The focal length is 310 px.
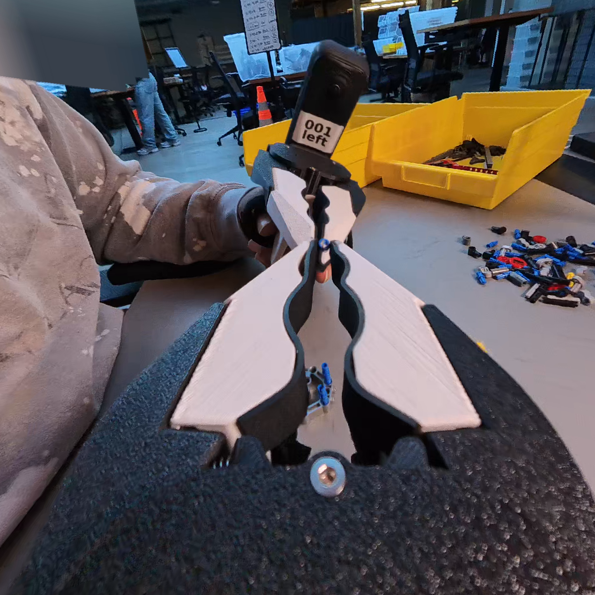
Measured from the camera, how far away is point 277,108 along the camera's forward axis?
258.2 centimetres

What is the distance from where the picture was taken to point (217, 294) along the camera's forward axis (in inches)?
14.05

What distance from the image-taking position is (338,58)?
0.21 meters

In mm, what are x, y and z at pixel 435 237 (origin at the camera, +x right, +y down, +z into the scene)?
(173, -75, 366)

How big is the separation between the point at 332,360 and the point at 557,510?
0.20 metres

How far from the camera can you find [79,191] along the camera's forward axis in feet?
1.10

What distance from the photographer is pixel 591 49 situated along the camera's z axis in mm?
3461

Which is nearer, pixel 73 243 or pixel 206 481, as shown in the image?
pixel 206 481

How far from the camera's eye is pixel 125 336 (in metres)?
0.33

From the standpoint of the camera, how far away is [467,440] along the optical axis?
0.06 metres

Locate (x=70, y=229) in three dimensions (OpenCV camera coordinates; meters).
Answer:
(-0.192, -0.061, 0.287)

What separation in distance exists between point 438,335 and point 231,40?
10.002ft

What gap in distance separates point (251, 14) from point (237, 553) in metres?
2.58

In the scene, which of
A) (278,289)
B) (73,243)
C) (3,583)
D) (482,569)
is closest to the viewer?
(482,569)

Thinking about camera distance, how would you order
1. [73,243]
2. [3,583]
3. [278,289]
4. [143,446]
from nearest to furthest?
1. [143,446]
2. [278,289]
3. [3,583]
4. [73,243]

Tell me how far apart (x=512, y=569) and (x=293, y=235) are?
0.16 meters

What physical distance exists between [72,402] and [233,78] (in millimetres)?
3586

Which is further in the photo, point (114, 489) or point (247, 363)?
point (247, 363)

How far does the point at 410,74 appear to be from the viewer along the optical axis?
116.71 inches

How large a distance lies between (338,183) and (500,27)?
3.66 metres

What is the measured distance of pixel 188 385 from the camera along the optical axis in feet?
0.25

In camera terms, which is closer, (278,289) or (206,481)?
(206,481)

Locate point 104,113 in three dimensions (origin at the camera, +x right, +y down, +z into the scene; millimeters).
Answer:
(-2627, -2577, 4456)
